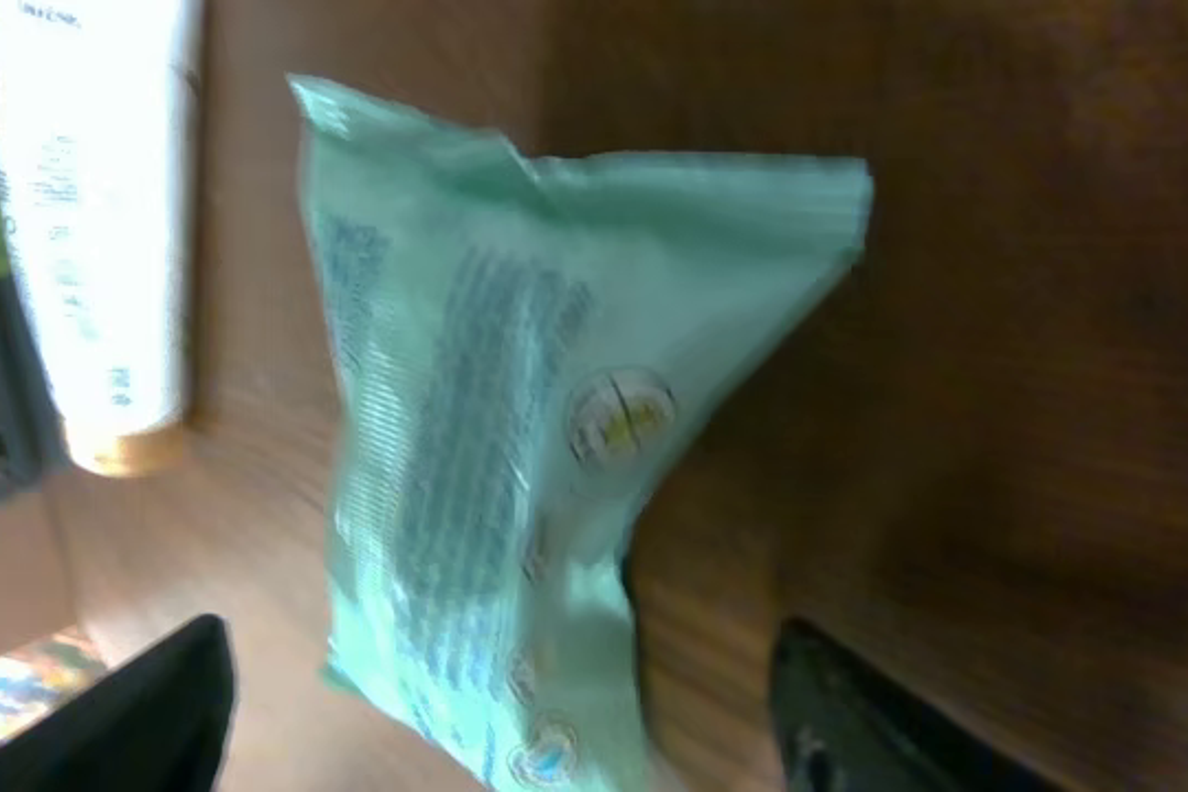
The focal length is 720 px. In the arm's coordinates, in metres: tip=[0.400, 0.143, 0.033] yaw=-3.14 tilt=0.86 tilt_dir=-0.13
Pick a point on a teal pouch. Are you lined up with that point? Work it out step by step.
Teal pouch: pixel (566, 293)
Spot straight below the gripper: (533, 631)
Gap right in the image ≈ 0.001 m
Gap up in the image ≈ 0.047 m
Image right, in the arm's axes = (cos(yaw), sin(yaw)) = (cos(-3.14), sin(-3.14)) = (-1.000, -0.002)
Image up, in the arm's axes = (-sin(yaw), cos(yaw)) = (0.002, -1.000)
Move = gap right · image right + gap up · image up = 0.001 · (-1.000, -0.002) + 0.047 · (0.002, -1.000) = (-0.001, -0.047) m
Target = tip + move = (0.400, 0.143) + (-0.001, -0.047) = (0.399, 0.096) m
Length of the move = √((-0.001)² + (-0.047)²) = 0.047 m
Lined up (within 0.02 m)? 0.047 ≥ 0.02, so no
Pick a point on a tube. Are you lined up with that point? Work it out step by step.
Tube: pixel (86, 64)
Spot straight below the gripper: (533, 631)
Gap right in the image ≈ -0.192 m
Gap up in the image ≈ 0.086 m
Image right, in the arm's axes = (cos(yaw), sin(yaw)) = (cos(-3.14), sin(-3.14)) = (-1.000, -0.002)
Image up, in the arm's axes = (-sin(yaw), cos(yaw)) = (0.002, -1.000)
Move = gap right · image right + gap up · image up = -0.192 · (-1.000, -0.002) + 0.086 · (0.002, -1.000) = (0.192, -0.086) m
Target = tip + move = (0.400, 0.143) + (0.192, -0.086) = (0.592, 0.057) m
Length of the move = √(0.192² + (-0.086)²) = 0.210 m
Lined up (within 0.02 m)? 0.210 ≥ 0.02, so no
